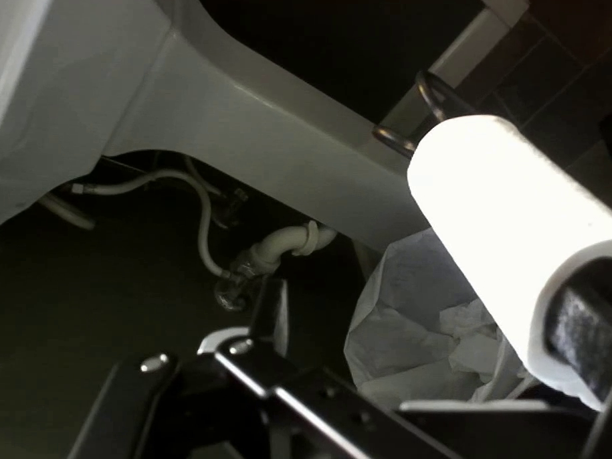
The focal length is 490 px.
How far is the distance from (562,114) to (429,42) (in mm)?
358

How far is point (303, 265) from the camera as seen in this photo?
0.938 m

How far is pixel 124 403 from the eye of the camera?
0.313 ft

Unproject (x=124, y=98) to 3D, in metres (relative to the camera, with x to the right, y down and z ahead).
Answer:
(-0.209, -0.151, 0.580)

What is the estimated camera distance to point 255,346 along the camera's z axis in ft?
0.379

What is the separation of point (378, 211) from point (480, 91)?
516 millimetres

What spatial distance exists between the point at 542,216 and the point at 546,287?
25mm

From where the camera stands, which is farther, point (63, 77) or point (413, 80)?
point (413, 80)

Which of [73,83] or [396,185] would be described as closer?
[73,83]

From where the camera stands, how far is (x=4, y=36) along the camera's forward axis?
31.5 cm

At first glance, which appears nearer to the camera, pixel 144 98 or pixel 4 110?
pixel 4 110

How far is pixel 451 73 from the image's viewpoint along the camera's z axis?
117.9 cm

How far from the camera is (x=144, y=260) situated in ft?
2.372

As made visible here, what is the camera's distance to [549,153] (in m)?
0.919

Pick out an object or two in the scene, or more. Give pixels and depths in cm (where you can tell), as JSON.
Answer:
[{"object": "white tissue roll", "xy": [520, 208], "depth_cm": 16.5}, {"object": "white liner bag", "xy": [420, 328], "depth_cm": 78.4}, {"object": "tissue holder", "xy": [396, 142]}]

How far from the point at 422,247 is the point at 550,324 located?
0.588 meters

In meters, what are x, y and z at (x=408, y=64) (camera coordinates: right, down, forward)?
(0.244, -0.392, 1.161)

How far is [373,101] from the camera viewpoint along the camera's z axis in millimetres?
1224
